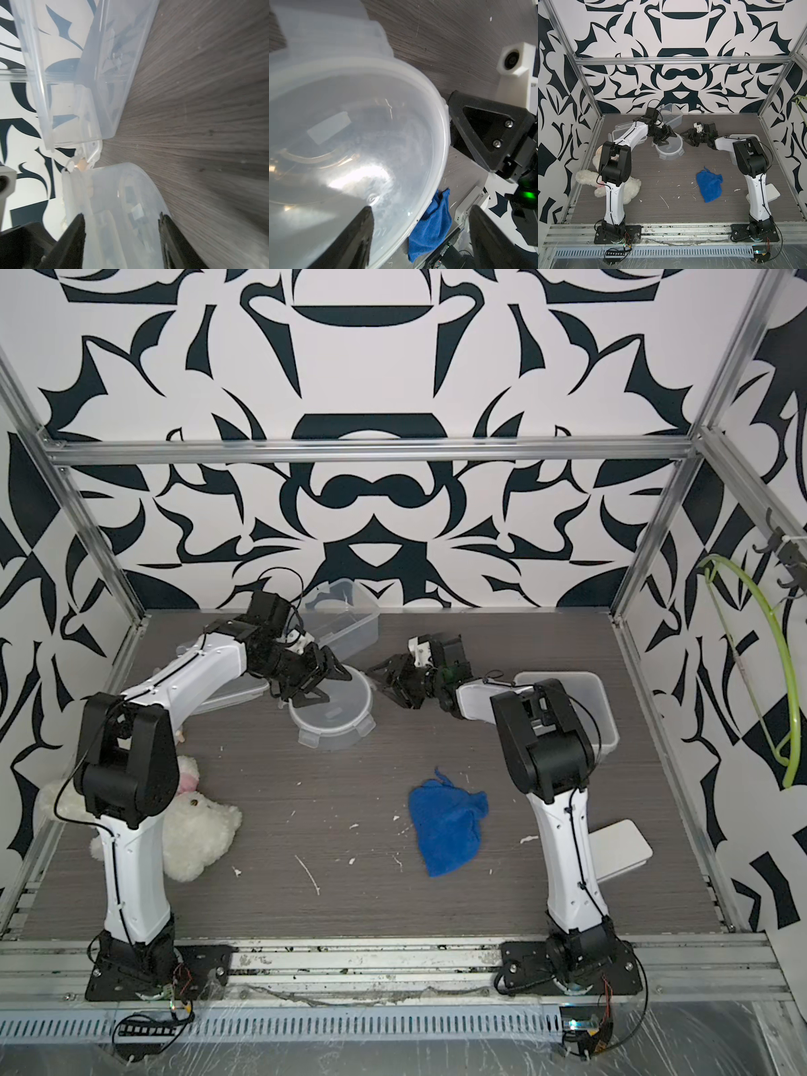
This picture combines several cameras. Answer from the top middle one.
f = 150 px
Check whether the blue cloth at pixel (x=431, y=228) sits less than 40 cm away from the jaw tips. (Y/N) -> Y.
